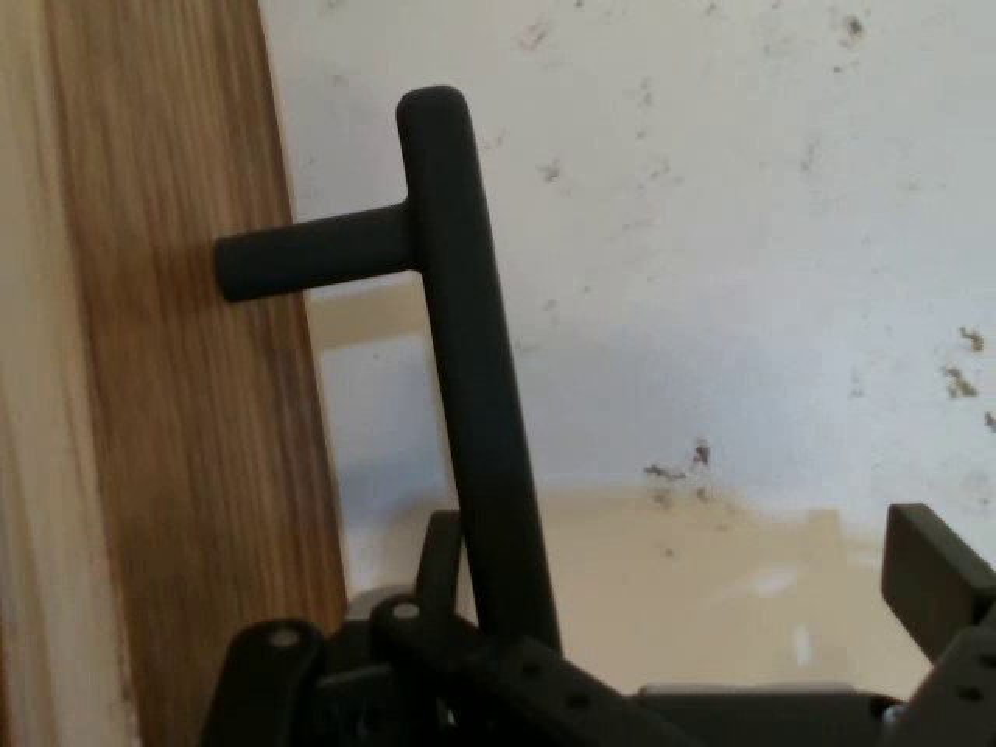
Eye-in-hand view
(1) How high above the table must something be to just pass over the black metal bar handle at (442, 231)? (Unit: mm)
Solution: roughly 81mm
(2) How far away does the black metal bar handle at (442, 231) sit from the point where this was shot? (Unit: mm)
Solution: roughly 178mm
